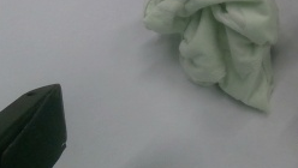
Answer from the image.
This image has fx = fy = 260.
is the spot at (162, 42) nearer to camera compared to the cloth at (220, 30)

no

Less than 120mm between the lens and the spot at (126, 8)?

no

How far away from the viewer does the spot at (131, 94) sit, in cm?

17.3cm

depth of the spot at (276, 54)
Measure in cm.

19.7cm

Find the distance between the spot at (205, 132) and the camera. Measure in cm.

15.5cm

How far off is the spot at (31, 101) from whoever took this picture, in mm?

75mm

